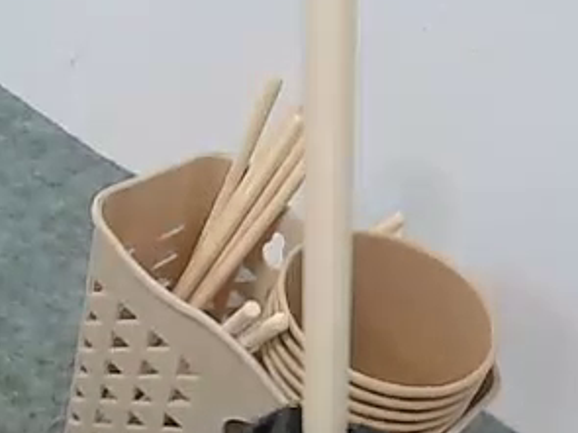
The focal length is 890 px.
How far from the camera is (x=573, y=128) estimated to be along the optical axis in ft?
1.405

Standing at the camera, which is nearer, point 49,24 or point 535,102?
point 535,102

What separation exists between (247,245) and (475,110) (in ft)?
0.512

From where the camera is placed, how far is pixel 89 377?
1.169 feet

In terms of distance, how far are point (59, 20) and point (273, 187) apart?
29.7 centimetres

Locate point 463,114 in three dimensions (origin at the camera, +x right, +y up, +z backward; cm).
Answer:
(8.9, 5.2, -45.2)

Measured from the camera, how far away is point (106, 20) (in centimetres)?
56.3

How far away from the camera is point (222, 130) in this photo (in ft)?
1.770

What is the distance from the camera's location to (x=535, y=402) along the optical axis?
0.498m

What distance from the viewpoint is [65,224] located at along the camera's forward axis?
558mm

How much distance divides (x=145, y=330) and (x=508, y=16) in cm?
22.9

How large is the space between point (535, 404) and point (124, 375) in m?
0.263

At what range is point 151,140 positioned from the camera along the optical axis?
583 millimetres

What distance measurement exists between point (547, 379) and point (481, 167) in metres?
0.129

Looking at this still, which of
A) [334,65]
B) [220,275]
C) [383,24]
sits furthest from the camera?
[383,24]

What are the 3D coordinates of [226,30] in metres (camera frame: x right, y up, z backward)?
(-0.034, 0.103, -0.506)

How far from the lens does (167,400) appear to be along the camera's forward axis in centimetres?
32.3

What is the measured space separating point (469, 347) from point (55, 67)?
0.401 meters

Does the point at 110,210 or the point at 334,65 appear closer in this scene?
the point at 334,65

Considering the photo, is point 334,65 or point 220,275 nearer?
point 334,65

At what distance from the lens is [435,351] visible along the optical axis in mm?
320

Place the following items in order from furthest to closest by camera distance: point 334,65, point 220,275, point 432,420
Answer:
point 220,275 > point 432,420 > point 334,65

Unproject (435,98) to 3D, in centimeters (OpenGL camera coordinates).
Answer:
(7.5, 6.0, -45.6)
